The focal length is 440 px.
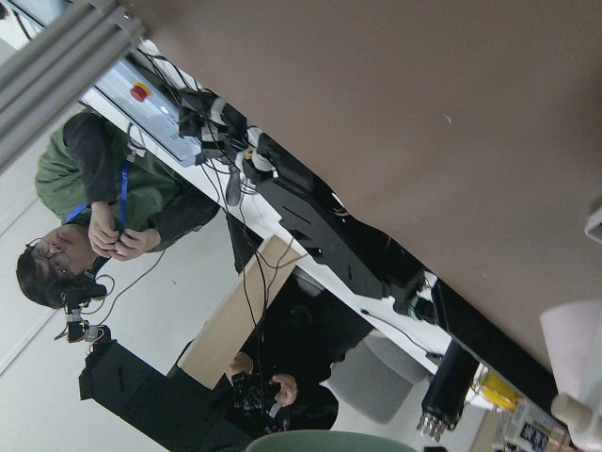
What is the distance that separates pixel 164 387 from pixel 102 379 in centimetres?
13.0

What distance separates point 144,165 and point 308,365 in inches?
35.63

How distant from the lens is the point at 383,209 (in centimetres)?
52.2

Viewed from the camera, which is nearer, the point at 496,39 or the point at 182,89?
the point at 496,39

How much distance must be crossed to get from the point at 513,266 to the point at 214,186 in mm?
791

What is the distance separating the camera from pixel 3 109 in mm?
418

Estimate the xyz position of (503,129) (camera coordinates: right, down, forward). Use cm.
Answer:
(15.3, -7.5, 33.1)

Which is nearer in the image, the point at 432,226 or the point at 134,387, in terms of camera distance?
the point at 432,226

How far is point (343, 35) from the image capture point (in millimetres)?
342

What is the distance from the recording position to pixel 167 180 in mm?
1560

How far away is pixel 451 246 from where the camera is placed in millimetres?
503

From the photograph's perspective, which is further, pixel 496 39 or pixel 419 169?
pixel 419 169

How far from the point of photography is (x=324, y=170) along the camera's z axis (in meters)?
0.53

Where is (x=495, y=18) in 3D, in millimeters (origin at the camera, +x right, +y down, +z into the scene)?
(118, -128, 266)

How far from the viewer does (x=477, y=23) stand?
275 mm

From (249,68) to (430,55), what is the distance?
199 mm

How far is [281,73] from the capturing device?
16.68 inches

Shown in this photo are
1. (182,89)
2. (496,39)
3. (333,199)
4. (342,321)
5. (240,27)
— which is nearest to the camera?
(496,39)

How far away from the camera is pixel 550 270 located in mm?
437

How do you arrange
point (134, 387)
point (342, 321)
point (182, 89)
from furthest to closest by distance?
point (342, 321), point (134, 387), point (182, 89)

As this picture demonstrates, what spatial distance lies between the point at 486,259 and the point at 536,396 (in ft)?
0.89

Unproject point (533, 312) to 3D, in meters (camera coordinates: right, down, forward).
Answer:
(0.275, 0.099, 0.517)

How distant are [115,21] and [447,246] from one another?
44.2 cm
